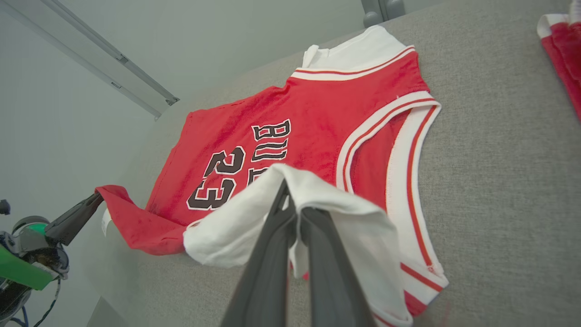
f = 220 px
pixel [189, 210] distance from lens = 0.291 m.
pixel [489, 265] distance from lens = 0.124 m.
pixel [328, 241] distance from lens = 0.068 m.
